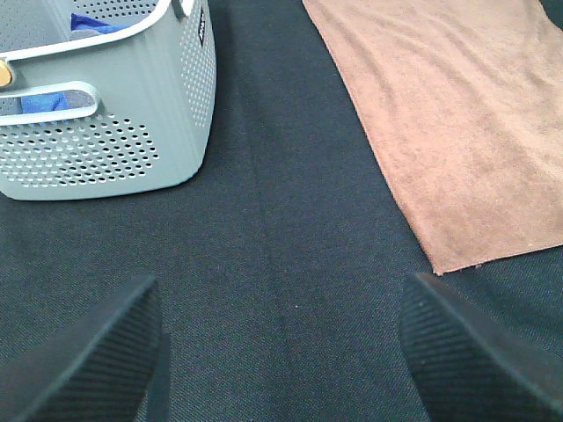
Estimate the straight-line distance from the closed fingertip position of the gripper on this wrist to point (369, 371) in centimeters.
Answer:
24.8

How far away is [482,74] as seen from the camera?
1.786 ft

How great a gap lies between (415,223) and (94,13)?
1.768ft

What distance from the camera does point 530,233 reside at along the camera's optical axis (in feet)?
1.322

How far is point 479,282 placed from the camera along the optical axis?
0.374 metres

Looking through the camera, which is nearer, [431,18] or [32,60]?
[32,60]

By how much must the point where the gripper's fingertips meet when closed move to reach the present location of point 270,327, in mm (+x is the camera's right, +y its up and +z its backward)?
(-8, -81, -241)

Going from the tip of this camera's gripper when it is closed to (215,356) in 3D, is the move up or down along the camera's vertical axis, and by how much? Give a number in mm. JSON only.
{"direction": "down", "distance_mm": 100}

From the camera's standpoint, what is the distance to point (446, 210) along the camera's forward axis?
0.427 meters

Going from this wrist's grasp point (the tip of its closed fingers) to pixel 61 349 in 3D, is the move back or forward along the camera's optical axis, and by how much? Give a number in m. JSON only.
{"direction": "back", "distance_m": 0.041}

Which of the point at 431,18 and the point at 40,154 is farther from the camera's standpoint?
the point at 431,18

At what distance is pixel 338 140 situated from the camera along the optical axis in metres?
0.495

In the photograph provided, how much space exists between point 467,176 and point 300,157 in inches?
6.89

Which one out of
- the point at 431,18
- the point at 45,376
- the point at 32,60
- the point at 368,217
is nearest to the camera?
the point at 45,376

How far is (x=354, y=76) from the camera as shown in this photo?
56.3 centimetres

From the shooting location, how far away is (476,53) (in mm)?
569

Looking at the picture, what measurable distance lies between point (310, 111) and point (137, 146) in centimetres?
21.8

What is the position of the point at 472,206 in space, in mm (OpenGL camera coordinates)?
(189, -14, -428)

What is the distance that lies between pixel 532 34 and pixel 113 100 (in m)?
0.543

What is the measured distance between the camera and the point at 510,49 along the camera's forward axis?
0.571m

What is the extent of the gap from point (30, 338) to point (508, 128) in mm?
515

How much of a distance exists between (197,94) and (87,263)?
0.198 m

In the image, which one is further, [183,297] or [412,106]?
[412,106]

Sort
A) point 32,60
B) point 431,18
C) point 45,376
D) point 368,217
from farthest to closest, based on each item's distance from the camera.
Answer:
point 431,18
point 368,217
point 32,60
point 45,376

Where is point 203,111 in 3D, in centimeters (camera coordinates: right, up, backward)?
(-8.3, 8.8, -47.5)

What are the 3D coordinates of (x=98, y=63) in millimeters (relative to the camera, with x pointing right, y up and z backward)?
(-137, 97, -331)

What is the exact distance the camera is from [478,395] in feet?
0.261
